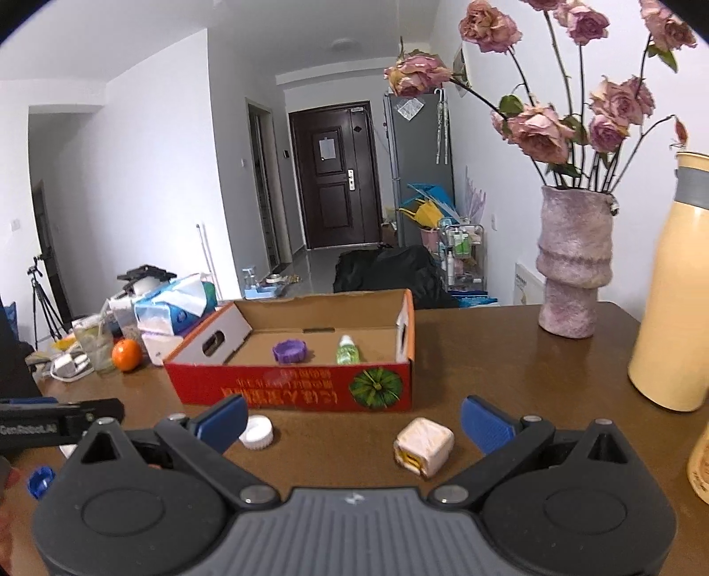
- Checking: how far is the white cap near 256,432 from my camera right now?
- 339 mm
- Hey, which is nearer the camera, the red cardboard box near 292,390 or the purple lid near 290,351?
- the red cardboard box
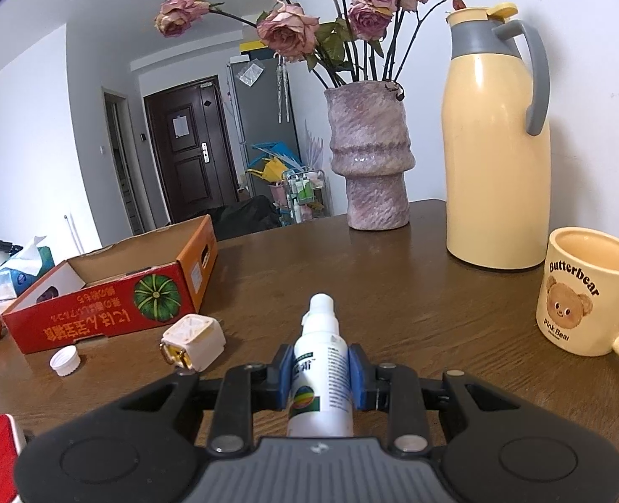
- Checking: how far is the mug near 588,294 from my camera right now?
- 153 mm
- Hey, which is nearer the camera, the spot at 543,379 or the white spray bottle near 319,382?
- the white spray bottle near 319,382
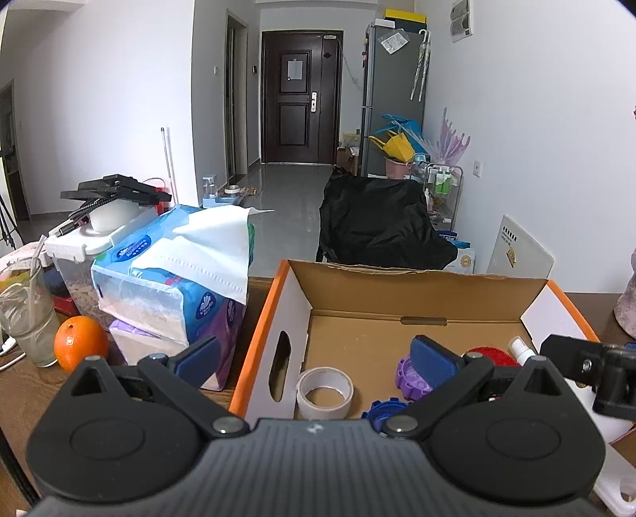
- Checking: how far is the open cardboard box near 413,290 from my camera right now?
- 311 mm
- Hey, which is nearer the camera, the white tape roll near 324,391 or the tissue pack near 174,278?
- the tissue pack
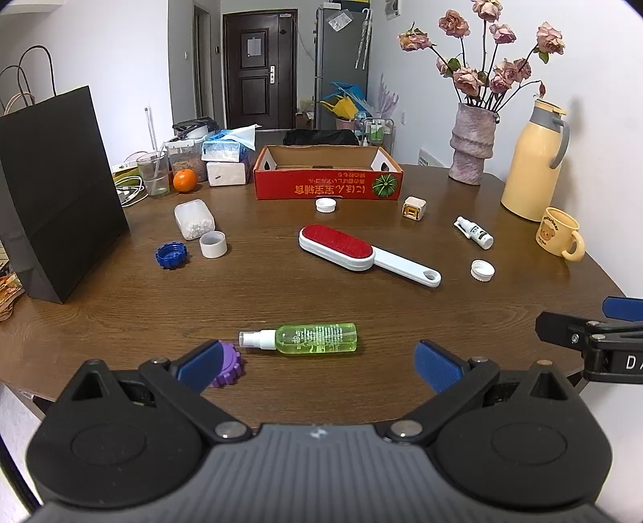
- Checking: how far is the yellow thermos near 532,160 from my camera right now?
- 570 mm
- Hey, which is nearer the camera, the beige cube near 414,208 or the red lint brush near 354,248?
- the red lint brush
